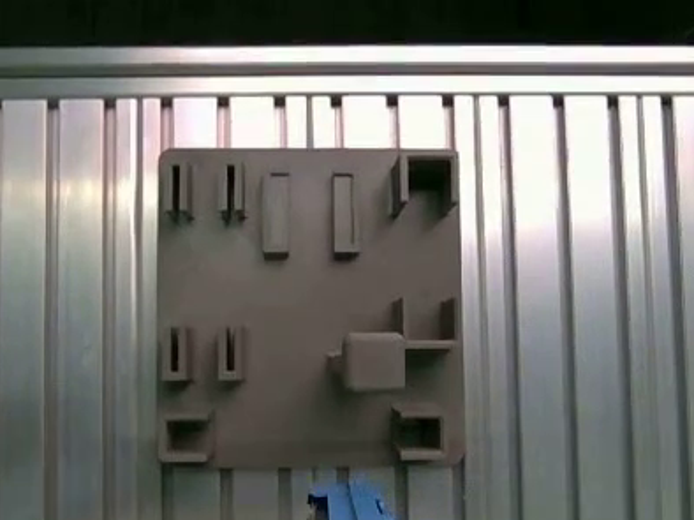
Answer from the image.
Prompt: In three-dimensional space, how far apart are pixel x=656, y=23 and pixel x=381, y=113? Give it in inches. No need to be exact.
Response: Approx. 45 inches.

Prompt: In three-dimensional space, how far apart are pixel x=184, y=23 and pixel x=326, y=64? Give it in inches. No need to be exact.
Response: Approx. 37 inches.

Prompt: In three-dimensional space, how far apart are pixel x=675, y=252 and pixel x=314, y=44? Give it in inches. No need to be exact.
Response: Approx. 39 inches.

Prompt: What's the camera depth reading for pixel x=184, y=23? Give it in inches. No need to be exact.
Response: Approx. 53 inches.

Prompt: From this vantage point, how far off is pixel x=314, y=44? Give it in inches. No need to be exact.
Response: Approx. 54 inches.

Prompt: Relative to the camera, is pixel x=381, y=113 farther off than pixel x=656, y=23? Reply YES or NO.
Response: NO.

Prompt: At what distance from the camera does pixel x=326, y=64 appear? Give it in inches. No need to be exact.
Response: Approx. 20 inches.

